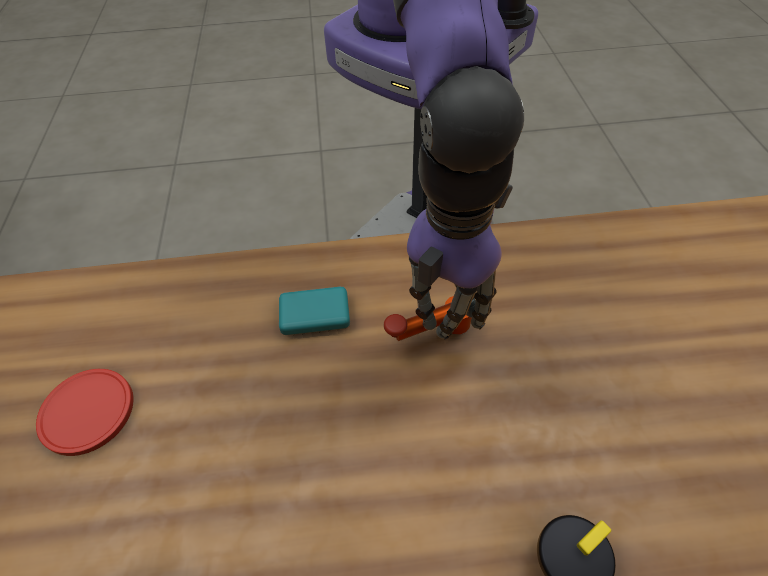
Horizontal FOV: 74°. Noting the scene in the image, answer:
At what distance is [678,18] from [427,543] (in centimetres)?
322.0

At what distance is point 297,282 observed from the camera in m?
0.704

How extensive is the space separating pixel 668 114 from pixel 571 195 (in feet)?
2.411

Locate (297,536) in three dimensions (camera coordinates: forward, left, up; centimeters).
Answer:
(50.8, 8.6, -24.8)

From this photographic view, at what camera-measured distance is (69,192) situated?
79.02 inches

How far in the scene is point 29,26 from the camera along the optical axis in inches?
112.44

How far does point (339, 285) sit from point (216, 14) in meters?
2.833

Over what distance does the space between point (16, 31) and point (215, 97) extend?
1424 mm

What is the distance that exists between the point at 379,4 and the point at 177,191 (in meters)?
1.419

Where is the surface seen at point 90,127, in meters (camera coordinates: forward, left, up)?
(2.265, 1.306, 0.714)

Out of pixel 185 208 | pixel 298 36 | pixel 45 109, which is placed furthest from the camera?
pixel 298 36

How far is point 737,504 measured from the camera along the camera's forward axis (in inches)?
20.38

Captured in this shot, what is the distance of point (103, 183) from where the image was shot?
2.035 metres

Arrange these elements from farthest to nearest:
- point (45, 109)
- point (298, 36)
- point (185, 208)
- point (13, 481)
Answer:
point (298, 36) → point (45, 109) → point (185, 208) → point (13, 481)

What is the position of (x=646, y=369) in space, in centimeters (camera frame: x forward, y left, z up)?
(61.2, -31.5, -9.8)

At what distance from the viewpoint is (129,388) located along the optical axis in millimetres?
602

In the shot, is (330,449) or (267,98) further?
(267,98)

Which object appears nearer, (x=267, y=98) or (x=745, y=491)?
(x=745, y=491)

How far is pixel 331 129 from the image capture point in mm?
2218

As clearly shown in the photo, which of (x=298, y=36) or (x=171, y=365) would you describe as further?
(x=298, y=36)

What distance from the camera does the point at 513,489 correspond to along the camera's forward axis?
0.531 meters

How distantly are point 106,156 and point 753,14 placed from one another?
3360 millimetres

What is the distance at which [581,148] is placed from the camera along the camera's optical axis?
2103 mm
